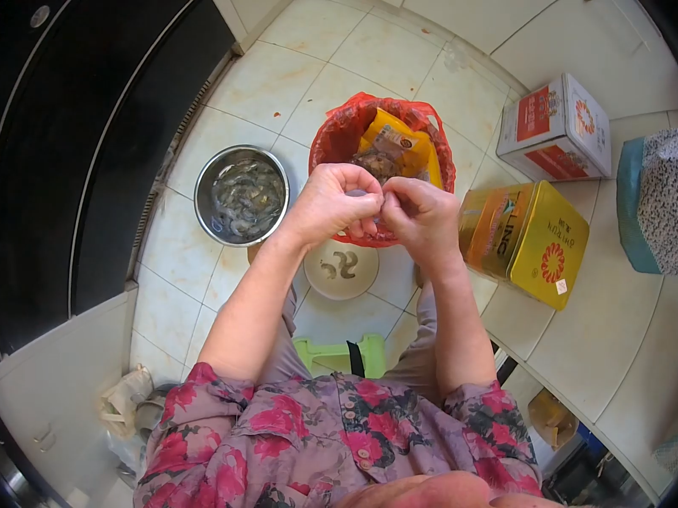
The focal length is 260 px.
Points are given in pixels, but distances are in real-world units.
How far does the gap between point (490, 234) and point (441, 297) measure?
37.1 cm

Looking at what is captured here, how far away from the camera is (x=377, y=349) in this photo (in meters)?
0.776

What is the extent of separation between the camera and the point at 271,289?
272mm

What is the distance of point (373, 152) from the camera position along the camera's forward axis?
0.636 meters

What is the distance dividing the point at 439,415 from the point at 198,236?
81.0cm

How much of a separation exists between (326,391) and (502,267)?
42.0 centimetres

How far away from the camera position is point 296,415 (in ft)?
0.835

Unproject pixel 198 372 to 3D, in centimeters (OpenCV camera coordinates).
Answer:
(-16.9, 14.0, 25.5)

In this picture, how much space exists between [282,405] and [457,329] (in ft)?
0.736

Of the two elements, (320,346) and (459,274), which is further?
(320,346)

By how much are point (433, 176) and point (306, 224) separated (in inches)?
11.64

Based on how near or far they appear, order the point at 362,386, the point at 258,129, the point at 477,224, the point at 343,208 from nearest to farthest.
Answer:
1. the point at 343,208
2. the point at 362,386
3. the point at 477,224
4. the point at 258,129

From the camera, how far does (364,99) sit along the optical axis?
1.456 feet

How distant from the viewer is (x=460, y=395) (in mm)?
289

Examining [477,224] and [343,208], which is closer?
[343,208]

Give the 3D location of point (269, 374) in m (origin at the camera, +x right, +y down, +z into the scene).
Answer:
(-0.104, 0.179, 0.349)

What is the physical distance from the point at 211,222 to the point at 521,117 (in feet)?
3.323

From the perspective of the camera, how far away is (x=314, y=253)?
776mm

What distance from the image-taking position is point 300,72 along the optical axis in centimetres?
68.3

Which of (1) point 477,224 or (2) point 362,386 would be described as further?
(1) point 477,224

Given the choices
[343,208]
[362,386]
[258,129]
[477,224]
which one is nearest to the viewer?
[343,208]

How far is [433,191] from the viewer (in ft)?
0.806

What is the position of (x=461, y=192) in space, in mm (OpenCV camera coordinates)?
(396, -203, 765)
